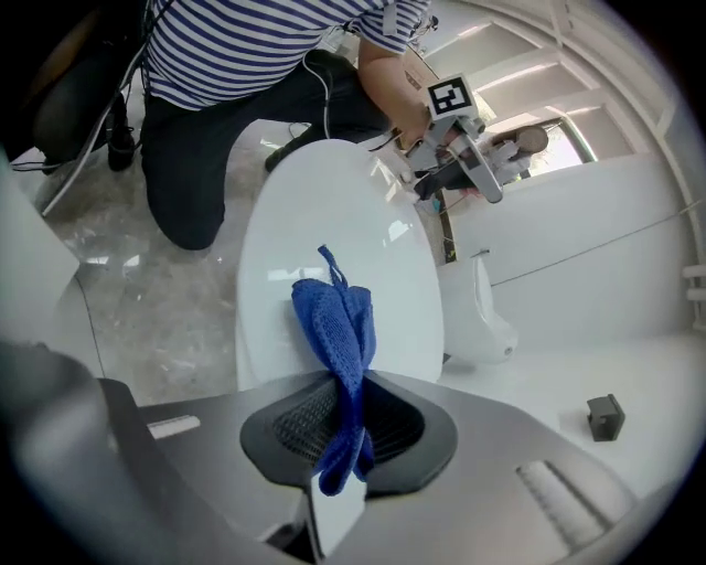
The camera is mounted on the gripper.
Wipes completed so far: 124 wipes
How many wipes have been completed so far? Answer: So far, 124 wipes have been completed.
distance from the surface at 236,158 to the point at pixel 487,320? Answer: Straight line: 1378 millimeters.
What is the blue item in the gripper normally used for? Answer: Wiping and cleaning surfaces
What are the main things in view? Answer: A blue cloth, a gripper, a white toilet, people and a handheld device with a marker
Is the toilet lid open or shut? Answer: The toilet lid is shut.
